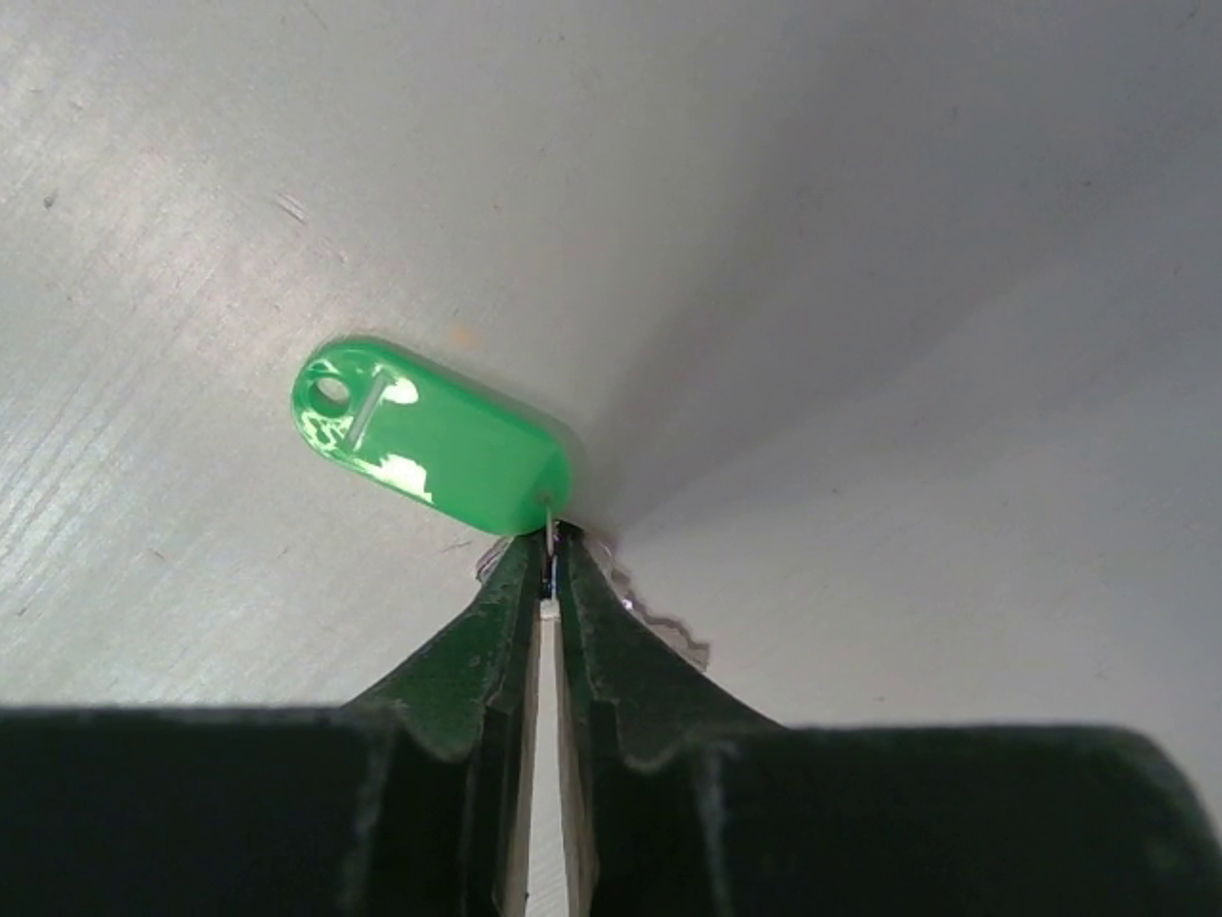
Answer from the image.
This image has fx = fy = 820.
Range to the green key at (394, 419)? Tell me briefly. The distance between the lens and the green key at (394, 419) is 13.6 cm.
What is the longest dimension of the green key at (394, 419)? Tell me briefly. The real-world length of the green key at (394, 419) comes to approximately 5.0 cm.
